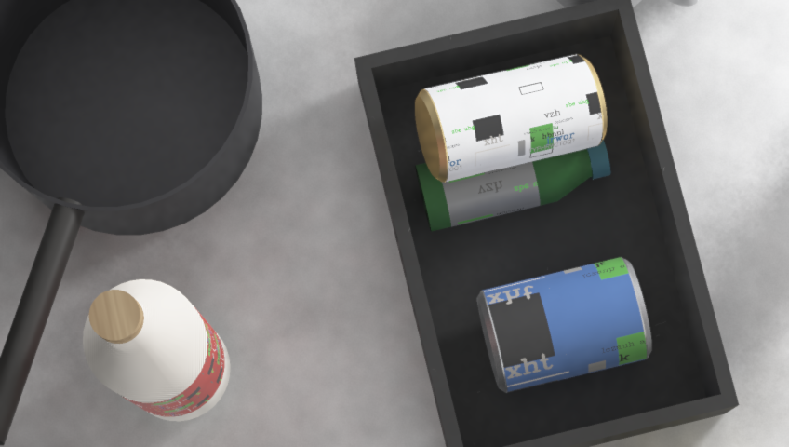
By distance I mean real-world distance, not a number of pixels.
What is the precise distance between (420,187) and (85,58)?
0.270 meters

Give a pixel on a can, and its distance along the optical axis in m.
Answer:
(510, 117), 1.431 m

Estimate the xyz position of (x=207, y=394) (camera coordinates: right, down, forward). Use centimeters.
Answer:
(-12.9, 11.8, 145.2)

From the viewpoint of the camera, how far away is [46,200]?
4.701 ft

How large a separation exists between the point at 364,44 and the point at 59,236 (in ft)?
0.938

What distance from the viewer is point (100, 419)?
1.515 metres

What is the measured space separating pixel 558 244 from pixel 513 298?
0.294 ft

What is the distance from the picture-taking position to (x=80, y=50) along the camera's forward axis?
1.558 m

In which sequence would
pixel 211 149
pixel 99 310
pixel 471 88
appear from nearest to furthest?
pixel 99 310 < pixel 471 88 < pixel 211 149

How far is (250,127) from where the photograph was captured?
148.8 cm

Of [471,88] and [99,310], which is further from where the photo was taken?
[471,88]

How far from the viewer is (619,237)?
5.008 feet

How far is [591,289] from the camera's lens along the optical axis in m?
1.449

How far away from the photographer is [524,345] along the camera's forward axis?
1.442 metres

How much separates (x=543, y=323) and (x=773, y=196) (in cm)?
21.5

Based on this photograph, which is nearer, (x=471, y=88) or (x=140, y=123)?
(x=471, y=88)

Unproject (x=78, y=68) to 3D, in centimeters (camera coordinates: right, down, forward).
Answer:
(-23.5, -11.5, 155.6)

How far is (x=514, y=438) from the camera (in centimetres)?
150.3
